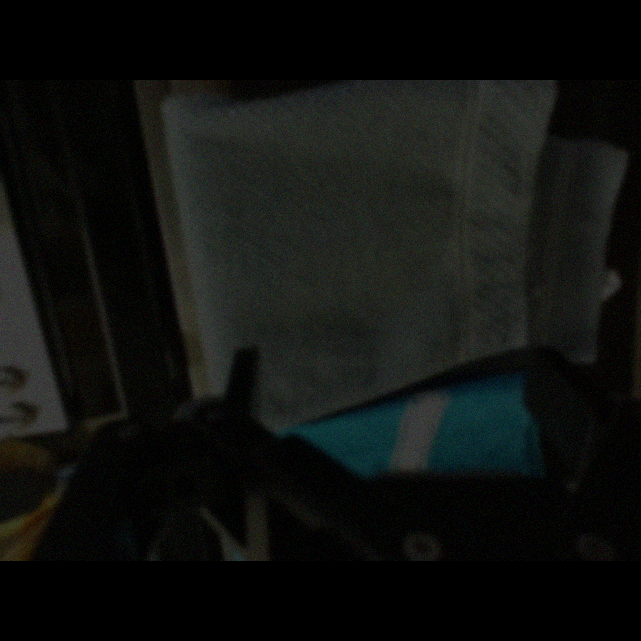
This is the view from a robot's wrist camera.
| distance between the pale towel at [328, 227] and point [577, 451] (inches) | 7.9 |
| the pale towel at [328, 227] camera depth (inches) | 11.8 |
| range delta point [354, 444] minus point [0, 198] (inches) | -14.0 |
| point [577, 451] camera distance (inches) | 5.3 |
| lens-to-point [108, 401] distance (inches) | 35.1 |
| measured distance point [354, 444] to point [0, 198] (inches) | 27.4 |
